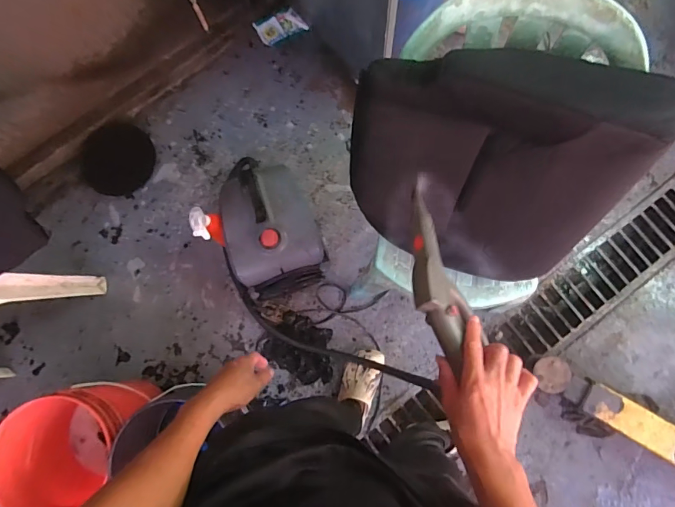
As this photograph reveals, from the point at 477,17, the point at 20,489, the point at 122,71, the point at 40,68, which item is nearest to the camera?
the point at 477,17

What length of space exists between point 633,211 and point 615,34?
1102 millimetres

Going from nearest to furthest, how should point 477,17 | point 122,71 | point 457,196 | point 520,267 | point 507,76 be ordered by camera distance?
1. point 507,76
2. point 477,17
3. point 457,196
4. point 520,267
5. point 122,71

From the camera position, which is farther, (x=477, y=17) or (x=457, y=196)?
(x=457, y=196)

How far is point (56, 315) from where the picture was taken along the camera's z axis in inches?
61.04

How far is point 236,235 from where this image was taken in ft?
4.192

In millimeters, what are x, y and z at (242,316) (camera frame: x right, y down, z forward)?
(-340, 228, 1505)

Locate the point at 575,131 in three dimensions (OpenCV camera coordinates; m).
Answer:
(0.346, -0.177, 0.585)

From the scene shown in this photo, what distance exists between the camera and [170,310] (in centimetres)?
155.1

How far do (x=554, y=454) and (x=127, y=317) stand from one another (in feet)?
5.263

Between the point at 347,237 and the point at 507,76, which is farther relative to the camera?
the point at 347,237

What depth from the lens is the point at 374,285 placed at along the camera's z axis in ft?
3.627

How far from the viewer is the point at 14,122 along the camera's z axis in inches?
55.14

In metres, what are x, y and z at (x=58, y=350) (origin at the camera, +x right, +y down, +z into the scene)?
(-1.012, 0.354, 1.552)

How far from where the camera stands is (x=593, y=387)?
1274mm

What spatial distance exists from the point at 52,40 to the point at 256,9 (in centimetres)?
68.0

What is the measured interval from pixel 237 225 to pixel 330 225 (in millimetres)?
374

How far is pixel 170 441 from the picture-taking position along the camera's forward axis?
0.469 meters

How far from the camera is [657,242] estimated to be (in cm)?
147.9

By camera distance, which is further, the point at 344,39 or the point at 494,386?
the point at 344,39

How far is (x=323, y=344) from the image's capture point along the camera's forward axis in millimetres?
1475

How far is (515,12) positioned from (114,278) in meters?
1.510

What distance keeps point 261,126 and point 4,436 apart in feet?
4.000
